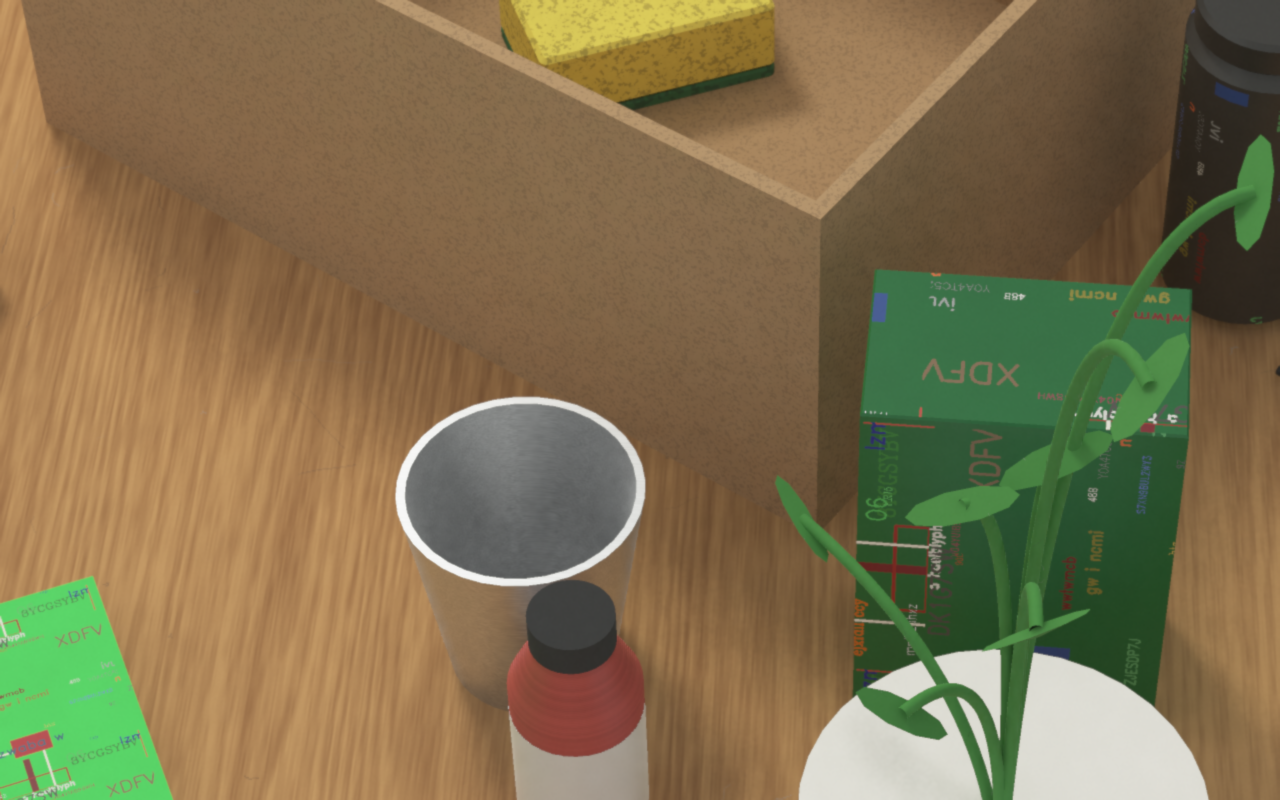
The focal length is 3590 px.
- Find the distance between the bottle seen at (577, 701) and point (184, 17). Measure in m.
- ~0.37 m.
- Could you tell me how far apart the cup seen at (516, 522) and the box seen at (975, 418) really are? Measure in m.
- ~0.22 m.
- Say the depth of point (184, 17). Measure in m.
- ~1.41 m.
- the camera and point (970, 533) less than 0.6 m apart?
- No.
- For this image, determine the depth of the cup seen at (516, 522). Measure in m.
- ~1.33 m.
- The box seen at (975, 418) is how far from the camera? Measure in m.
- ~1.18 m.
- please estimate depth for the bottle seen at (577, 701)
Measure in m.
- ~1.20 m.
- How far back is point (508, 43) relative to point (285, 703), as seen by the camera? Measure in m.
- ~0.23 m.
